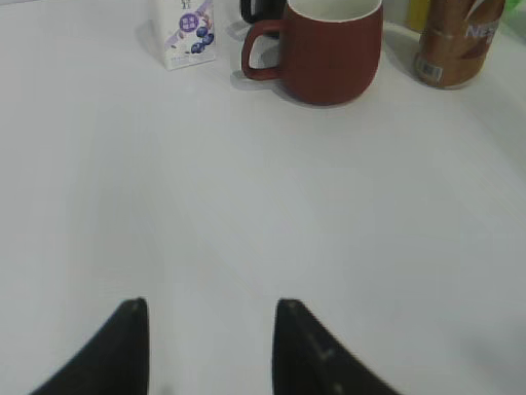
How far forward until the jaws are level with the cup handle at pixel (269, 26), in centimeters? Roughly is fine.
36
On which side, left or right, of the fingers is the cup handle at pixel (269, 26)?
right
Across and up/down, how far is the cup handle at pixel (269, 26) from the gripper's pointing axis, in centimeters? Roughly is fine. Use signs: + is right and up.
6, 6
